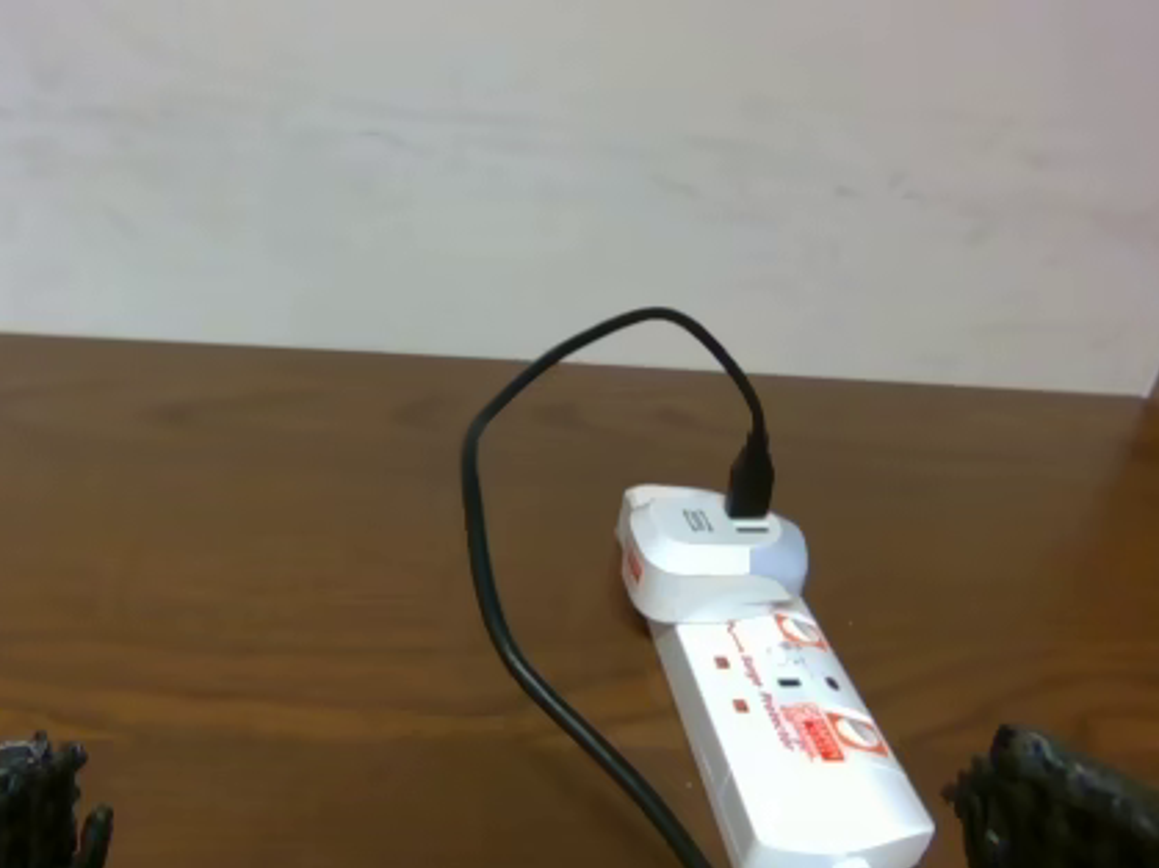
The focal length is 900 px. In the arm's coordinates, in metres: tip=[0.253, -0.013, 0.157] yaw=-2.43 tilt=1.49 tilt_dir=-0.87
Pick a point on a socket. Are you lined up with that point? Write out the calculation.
Socket: pixel (789, 733)
Where the gripper would land if lowered vertically: below the image
Offset right in the image ≈ 0.106 m
Offset up in the image ≈ 0.158 m
Image right, in the arm's axes = (cos(yaw), sin(yaw)) = (cos(-2.43), sin(-2.43)) = (-0.757, -0.653)
Image up, in the arm's axes = (-sin(yaw), cos(yaw)) = (0.653, -0.757)
Move = offset right × image right + offset up × image up = 0.106 × (-0.757, -0.653) + 0.158 × (0.653, -0.757) = (0.023, -0.189) m
Target = tip + move = (0.253, -0.013) + (0.023, -0.189) = (0.276, -0.202) m
Distance to move = √(0.023² + (-0.189)²) = 0.190 m
Lined up (within 0.02 m)? 0.190 ≥ 0.02, so no
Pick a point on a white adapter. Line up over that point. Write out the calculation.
White adapter: pixel (715, 548)
Where the gripper would land if lowered vertically: below the image
Offset right in the image ≈ 0.088 m
Offset up in the image ≈ 0.224 m
Image right, in the arm's axes = (cos(yaw), sin(yaw)) = (cos(-2.43), sin(-2.43)) = (-0.757, -0.653)
Image up, in the arm's axes = (-sin(yaw), cos(yaw)) = (0.653, -0.757)
Move = offset right × image right + offset up × image up = 0.088 × (-0.757, -0.653) + 0.224 × (0.653, -0.757) = (0.080, -0.227) m
Target = tip + move = (0.253, -0.013) + (0.080, -0.227) = (0.333, -0.240) m
Distance to move = √(0.080² + (-0.227)²) = 0.241 m
Lined up already (within 0.02 m)? 0.241 ≥ 0.02, so no
